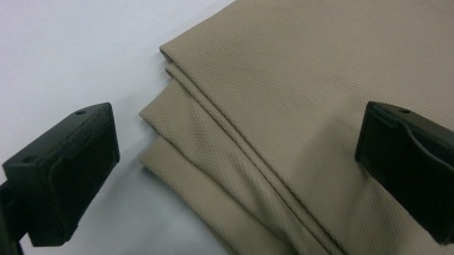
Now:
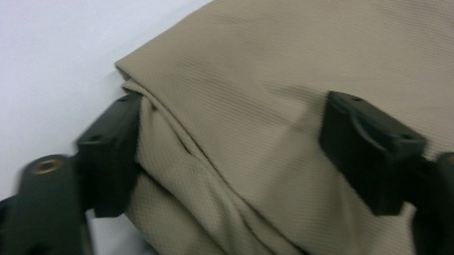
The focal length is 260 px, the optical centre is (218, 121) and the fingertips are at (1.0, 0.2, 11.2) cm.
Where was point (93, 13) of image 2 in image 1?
[122, 2]
